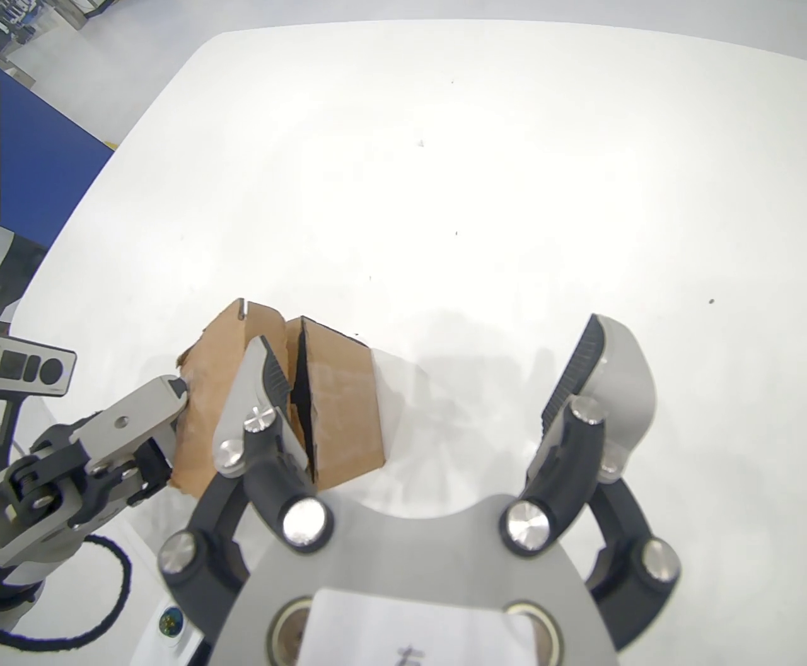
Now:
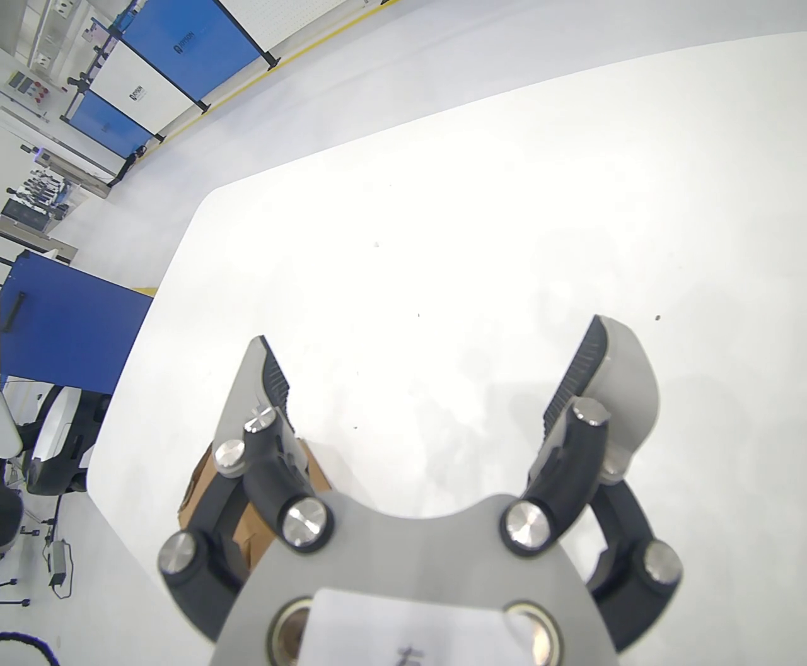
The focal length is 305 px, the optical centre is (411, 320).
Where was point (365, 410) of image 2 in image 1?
[372, 323]
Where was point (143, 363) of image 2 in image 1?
[99, 214]
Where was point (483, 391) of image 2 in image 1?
[511, 333]
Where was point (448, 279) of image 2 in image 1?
[500, 208]
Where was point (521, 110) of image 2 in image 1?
[626, 52]
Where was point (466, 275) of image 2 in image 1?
[522, 209]
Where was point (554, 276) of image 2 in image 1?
[618, 236]
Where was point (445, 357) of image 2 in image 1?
[477, 289]
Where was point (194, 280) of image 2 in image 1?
[180, 133]
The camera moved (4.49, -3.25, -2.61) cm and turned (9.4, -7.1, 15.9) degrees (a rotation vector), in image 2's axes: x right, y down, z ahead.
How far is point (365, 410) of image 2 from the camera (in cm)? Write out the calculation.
Same point in image 1: (372, 323)
Lens distortion: small
Corrected for the turn = (372, 323) rotated by (-9.4, 7.1, -15.9) degrees = (419, 378)
Disparity in x = 419 − 365 = 54 px
Pixels from centre = 419 − 411 = 8 px
Depth = (focal length × move right − pixels from centre × move ahead) / disparity = (305 × 4.49 − 8 × (-2.61)) / 54 = (1369.45 − (-20.88)) / 54 = 1390.33 / 54 = 25.7 cm
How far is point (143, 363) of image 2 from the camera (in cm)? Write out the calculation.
Same point in image 1: (99, 214)
Lens distortion: too large to triangulate
Depth ≈ 49.1 cm
